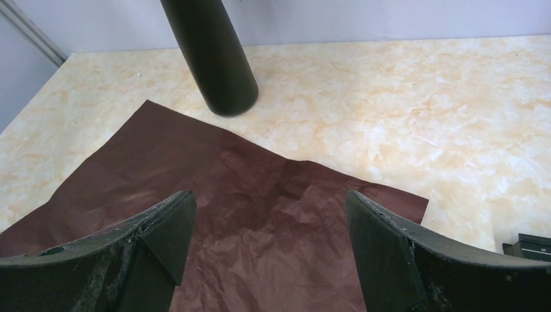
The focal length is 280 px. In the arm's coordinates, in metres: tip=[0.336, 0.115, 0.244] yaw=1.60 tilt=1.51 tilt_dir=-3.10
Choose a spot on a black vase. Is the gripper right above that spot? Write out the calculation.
Black vase: at (199, 21)
Where the gripper would land: (312, 287)
Offset right in the image ≈ -0.109 m
Offset up in the image ≈ 0.301 m
Image right, in the arm's axes = (cos(yaw), sin(yaw)) = (cos(1.60), sin(1.60)) = (-0.029, 1.000)
Image up, in the arm's axes = (-sin(yaw), cos(yaw)) = (-1.000, -0.029)
Move = offset right · image right + offset up · image up = -0.109 · (-0.029, 1.000) + 0.301 · (-1.000, -0.029) = (-0.298, -0.118) m
Target = tip + move = (0.336, 0.115) + (-0.298, -0.118) = (0.038, -0.003) m
Distance to move = √((-0.298)² + (-0.118)²) = 0.321 m
Lined up (within 0.02 m)? 0.321 ≥ 0.02, so no
